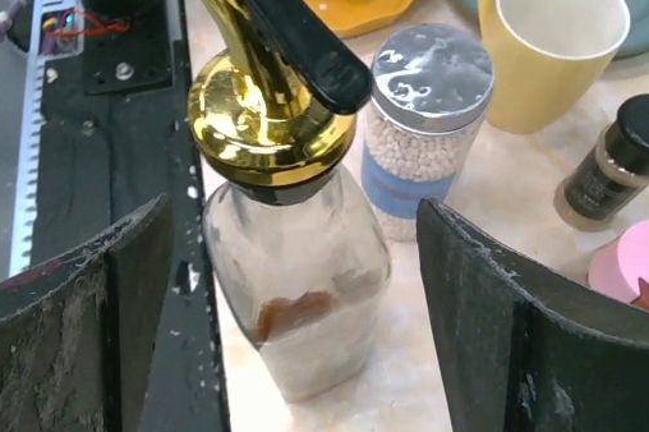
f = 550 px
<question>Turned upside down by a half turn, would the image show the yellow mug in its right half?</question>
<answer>no</answer>
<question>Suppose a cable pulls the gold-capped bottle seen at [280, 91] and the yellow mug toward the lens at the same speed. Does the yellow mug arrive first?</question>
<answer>no</answer>
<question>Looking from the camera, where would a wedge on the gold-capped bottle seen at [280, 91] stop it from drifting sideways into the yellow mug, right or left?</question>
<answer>right</answer>
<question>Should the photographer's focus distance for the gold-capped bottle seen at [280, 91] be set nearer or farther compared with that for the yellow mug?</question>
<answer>nearer</answer>
